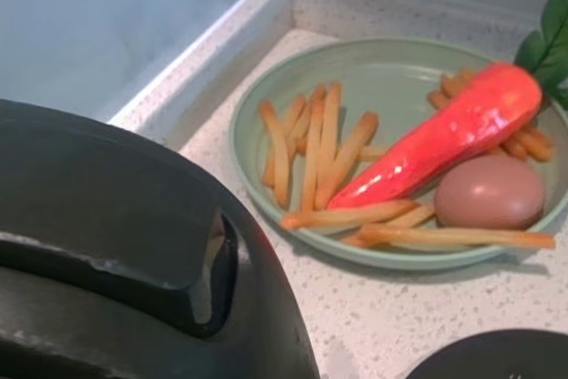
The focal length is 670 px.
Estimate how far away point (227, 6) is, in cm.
45.0
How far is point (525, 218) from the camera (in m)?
0.333
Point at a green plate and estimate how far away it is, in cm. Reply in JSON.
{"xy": [385, 68], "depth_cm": 45.0}
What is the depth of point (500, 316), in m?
0.326
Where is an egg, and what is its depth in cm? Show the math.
Position in the image: (491, 187)
Endpoints: (436, 192), (544, 192)
Span in pixels = 544 - 436 = 108 px
True span ≈ 5.4 cm
Distance from the camera = focal length · true span / span in pixels = 670 · 5.4 / 108 = 33.5 cm
